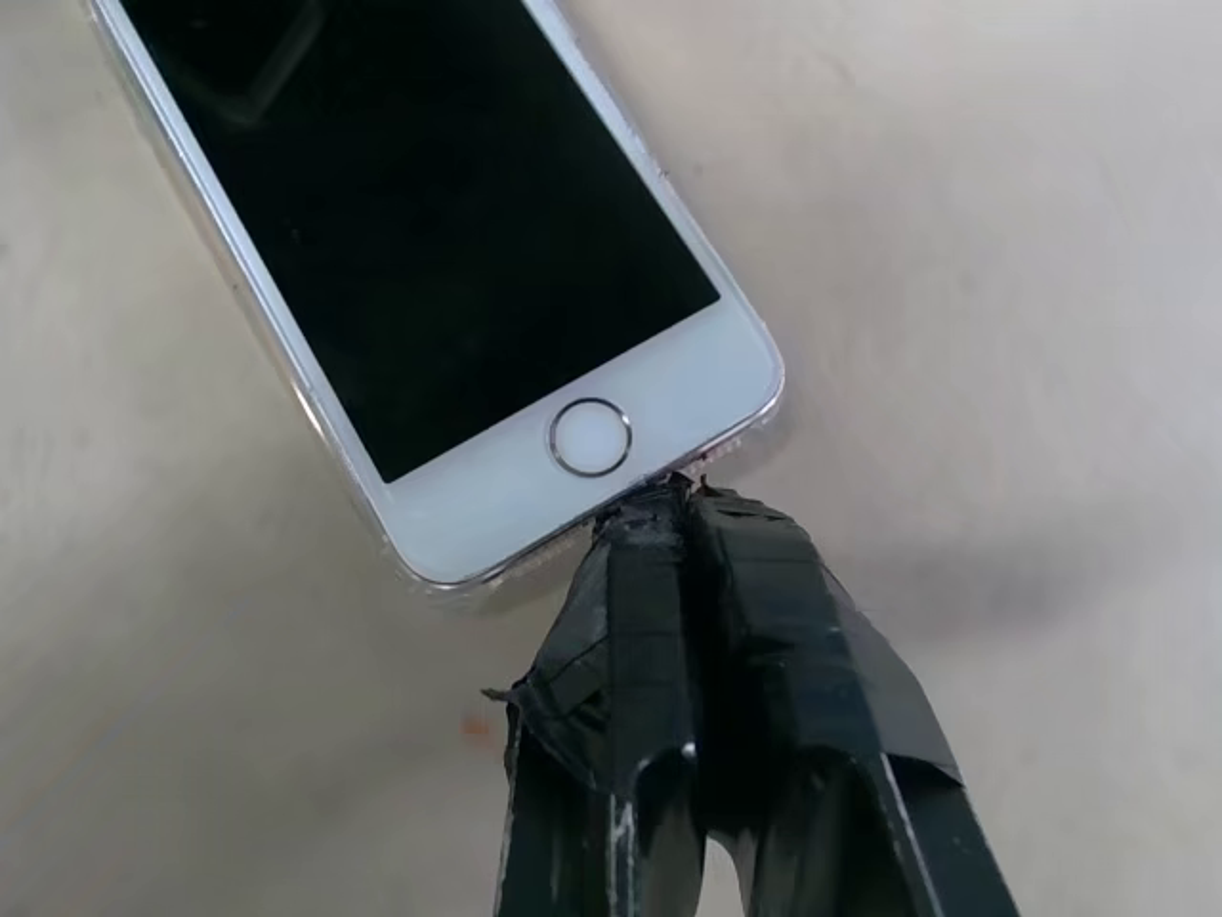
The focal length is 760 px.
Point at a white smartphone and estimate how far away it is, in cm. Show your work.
Pixel: (499, 310)
Edge pixels: (256, 310), (614, 102)
Span in the image = sqrt((614 - 256)^2 + (310 - 102)^2) = 414 px
Real span: about 6.3 cm
Distance from the camera = focal length * real span / span in the image = 760 * 6.3 / 414 = 11.6 cm
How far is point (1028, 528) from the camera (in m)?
0.11
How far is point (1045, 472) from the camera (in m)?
0.12
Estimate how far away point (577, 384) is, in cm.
10.6
